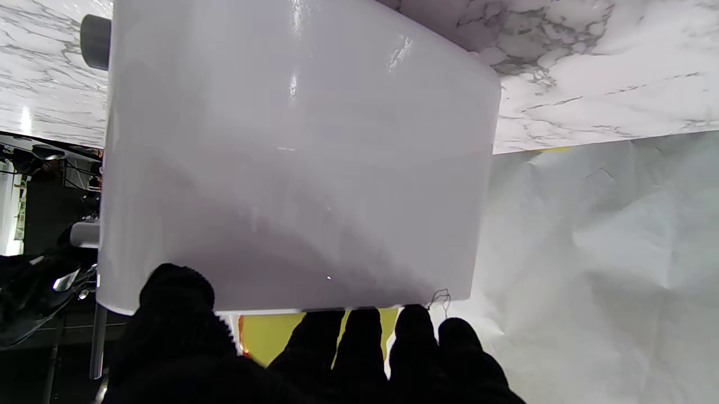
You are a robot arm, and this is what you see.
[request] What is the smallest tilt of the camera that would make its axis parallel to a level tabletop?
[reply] About 5 deg.
